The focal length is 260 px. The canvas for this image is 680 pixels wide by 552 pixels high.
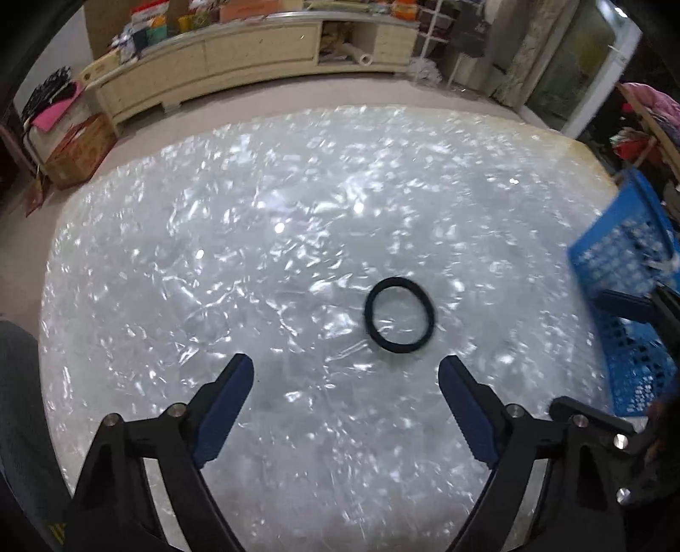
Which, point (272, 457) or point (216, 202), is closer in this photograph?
point (272, 457)

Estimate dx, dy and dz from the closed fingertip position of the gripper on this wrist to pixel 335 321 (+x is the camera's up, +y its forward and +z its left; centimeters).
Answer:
(1.3, 2.4, 0.5)

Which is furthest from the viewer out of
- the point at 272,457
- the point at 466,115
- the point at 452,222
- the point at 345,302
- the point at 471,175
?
the point at 466,115

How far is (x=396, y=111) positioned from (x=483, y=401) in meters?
0.317

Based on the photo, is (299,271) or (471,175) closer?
(299,271)

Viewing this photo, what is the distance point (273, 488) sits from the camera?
110mm

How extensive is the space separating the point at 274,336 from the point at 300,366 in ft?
0.076

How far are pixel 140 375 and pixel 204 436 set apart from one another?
4.17 inches

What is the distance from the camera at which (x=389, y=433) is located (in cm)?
13.1

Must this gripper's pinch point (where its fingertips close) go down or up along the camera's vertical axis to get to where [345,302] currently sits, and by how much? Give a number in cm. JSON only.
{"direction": "up", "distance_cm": 2.3}

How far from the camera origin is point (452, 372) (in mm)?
93

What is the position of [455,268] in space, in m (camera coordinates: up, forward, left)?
(0.012, 0.182, -0.083)

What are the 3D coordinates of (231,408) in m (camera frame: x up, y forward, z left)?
(-0.047, 0.084, 0.043)

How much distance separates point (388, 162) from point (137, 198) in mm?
235

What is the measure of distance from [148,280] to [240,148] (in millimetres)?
143

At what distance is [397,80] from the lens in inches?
46.95

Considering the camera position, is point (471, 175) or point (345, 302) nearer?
point (345, 302)

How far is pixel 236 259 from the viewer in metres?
0.162

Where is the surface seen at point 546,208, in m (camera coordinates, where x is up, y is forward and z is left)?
(0.093, 0.237, -0.248)

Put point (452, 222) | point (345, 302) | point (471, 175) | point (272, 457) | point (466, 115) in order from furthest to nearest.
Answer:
point (466, 115)
point (471, 175)
point (452, 222)
point (345, 302)
point (272, 457)

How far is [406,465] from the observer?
0.124 m

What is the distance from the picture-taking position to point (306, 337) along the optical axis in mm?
148

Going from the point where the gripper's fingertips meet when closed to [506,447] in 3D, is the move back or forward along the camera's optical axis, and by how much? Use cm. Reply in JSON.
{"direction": "back", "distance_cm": 7.9}

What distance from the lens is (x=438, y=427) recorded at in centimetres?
13.5

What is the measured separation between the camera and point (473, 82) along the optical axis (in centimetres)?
126.4

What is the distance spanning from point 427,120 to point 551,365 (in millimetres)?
300

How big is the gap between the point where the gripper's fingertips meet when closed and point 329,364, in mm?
19
